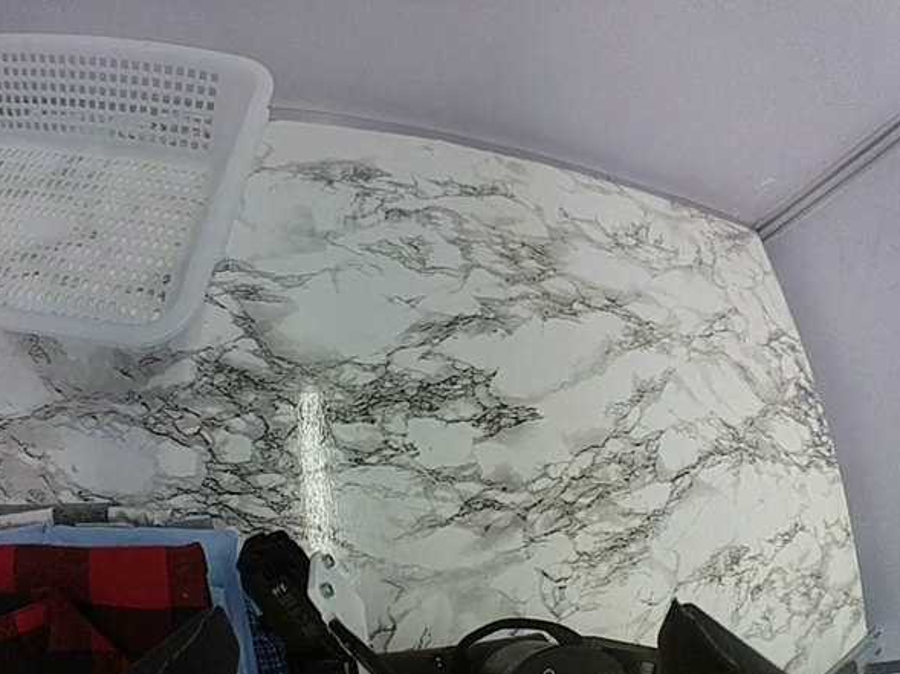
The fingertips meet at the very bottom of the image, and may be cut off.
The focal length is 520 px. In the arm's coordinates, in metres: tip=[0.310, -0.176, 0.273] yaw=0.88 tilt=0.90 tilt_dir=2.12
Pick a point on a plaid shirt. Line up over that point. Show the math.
Plaid shirt: at (48, 622)
Going straight down, the gripper lands at: (301, 600)
Error right in the picture ≈ -0.131 m
Error up in the picture ≈ -0.021 m
Picture right, in the arm's axes = (cos(yaw), sin(yaw)) = (cos(0.88), sin(0.88)) = (0.637, 0.771)
Picture up, in the arm's axes = (-sin(yaw), cos(yaw)) = (-0.771, 0.637)
Move = error right × picture right + error up × picture up = -0.131 × (0.637, 0.771) + (-0.021) × (-0.771, 0.637) = (-0.067, -0.114) m
New position = tip + move = (0.310, -0.176) + (-0.067, -0.114) = (0.243, -0.290) m
Distance to move = √((-0.067)² + (-0.114)²) = 0.132 m
Lined up before the move (within 0.02 m)? 0.132 ≥ 0.02, so no
